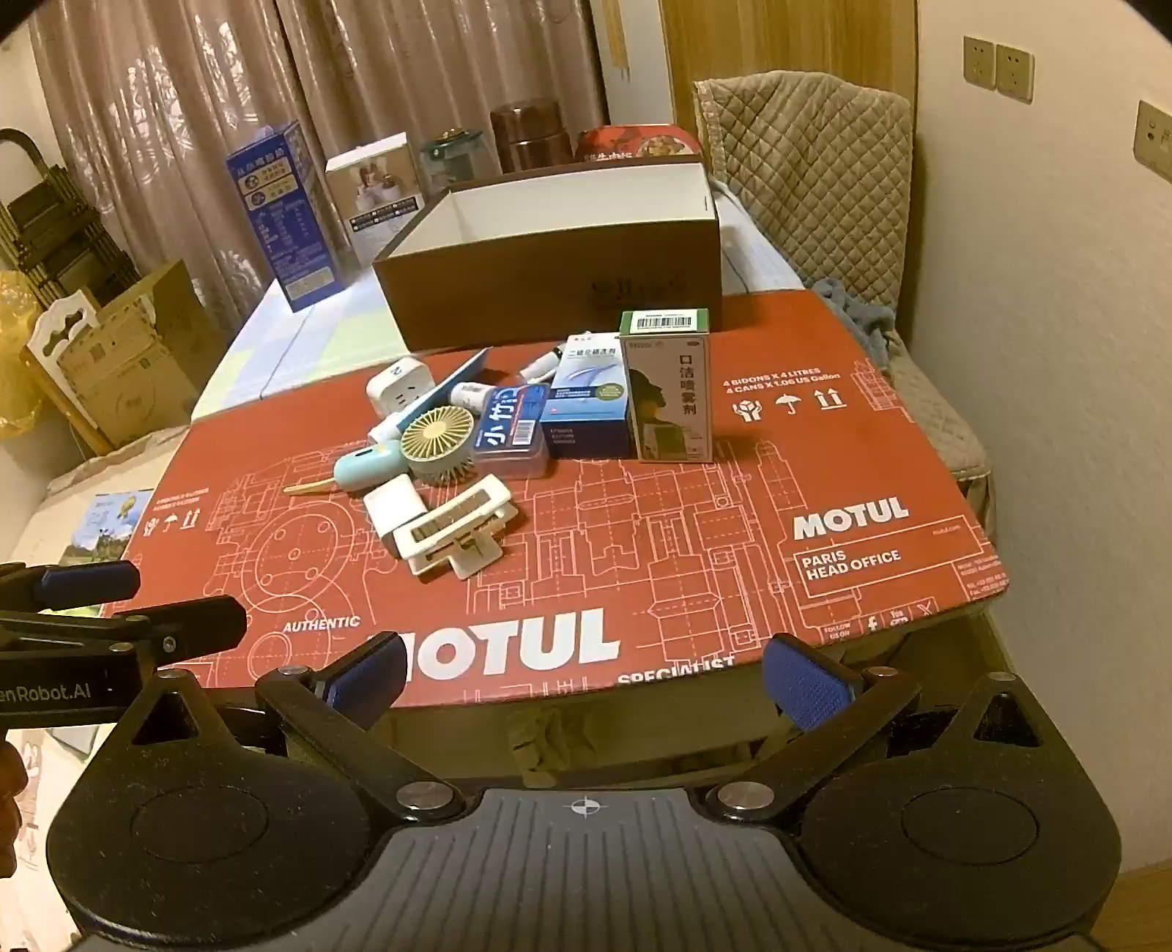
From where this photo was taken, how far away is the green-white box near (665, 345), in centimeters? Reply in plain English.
The camera sees the green-white box near (665, 345) at a depth of 32.4 centimetres.
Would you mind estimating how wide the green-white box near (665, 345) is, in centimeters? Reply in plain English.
The real-world width of the green-white box near (665, 345) is close to 5.2 centimetres.
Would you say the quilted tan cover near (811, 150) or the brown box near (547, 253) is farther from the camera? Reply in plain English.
When the quilted tan cover near (811, 150) and the brown box near (547, 253) are compared by camera distance, the farther is the quilted tan cover.
